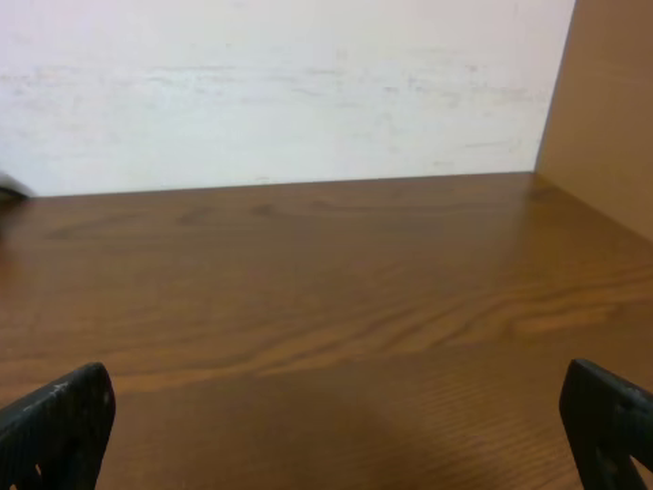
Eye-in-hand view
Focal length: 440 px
Which one is closer up, point 476,309 or point 147,184? Tell me briefly. -> Point 476,309, I think.
Taking point 461,353 as the reference, how far behind it is point 489,213 in depth? Tell me briefly. -> Roughly 20.8 cm farther from the camera.
Is point 64,178 nearer than 29 cm to the camera or not? Write 1 for yes and 0 for no. -> 0
Depth to point 357,45, please. Tell me briefly. -> 52.5 cm.
From where this photo was taken, how far away is point 22,159? Tell me briefly. -> Approximately 50.7 cm.
what is distance between point 357,45 and point 147,184
Tell me briefly. -> Just about 30.8 cm.
What's the as-the-crow-flies distance from point 489,213 to point 22,159? Tell me briefly. -> About 55.3 cm, straight-line.
